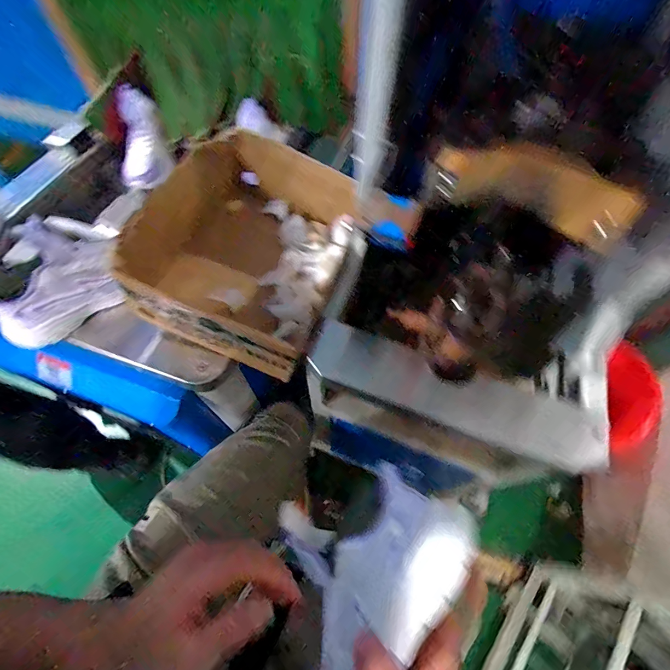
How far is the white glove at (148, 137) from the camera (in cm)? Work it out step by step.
Opposite edges: (129, 83), (138, 189)
Real size ≈ 23.8 cm
Size in the image = √((138 - 129)² + (189 - 83)²) = 106 px
Focal length ≈ 340 px
Depth = focal length × real size / size in the image = 340 × 23.8 / 106 = 76.3 cm
